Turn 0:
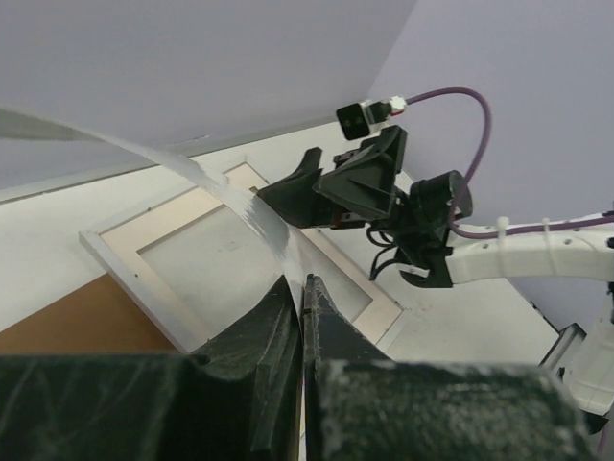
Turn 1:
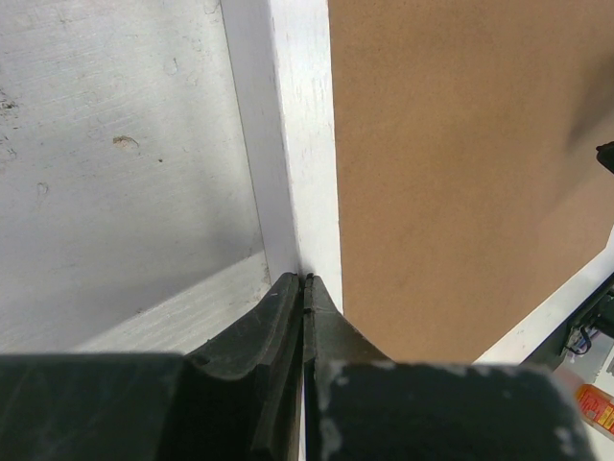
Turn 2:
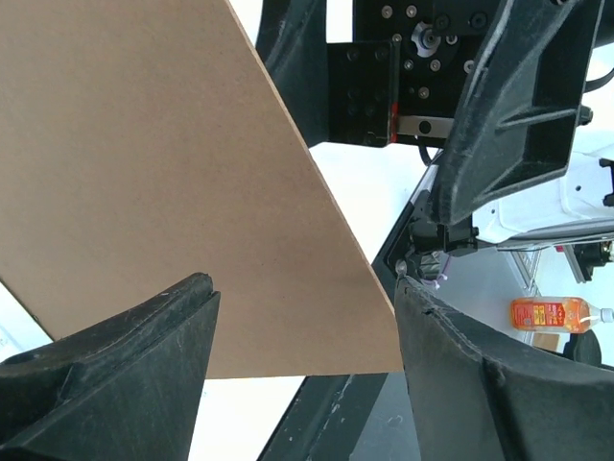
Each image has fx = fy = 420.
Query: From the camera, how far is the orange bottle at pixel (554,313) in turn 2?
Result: ~890mm.
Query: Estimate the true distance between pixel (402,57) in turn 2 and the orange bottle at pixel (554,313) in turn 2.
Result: ~892mm.
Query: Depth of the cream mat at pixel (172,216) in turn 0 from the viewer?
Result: ~702mm.
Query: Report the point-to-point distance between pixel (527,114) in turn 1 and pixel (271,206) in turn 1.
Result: ~145mm.
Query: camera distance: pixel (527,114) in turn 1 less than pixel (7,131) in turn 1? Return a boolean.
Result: False
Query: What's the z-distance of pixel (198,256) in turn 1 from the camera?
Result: ~146mm.
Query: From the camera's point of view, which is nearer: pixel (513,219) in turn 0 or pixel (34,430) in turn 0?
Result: Pixel (34,430) in turn 0.
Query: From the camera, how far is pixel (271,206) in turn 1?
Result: ~142mm.
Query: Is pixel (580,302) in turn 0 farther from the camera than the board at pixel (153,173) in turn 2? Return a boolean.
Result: True
